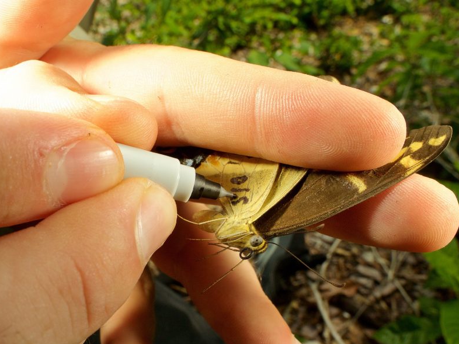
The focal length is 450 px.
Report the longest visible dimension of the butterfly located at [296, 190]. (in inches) About 2.0 in, I think.
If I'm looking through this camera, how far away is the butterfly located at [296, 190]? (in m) Close to 0.090 m.
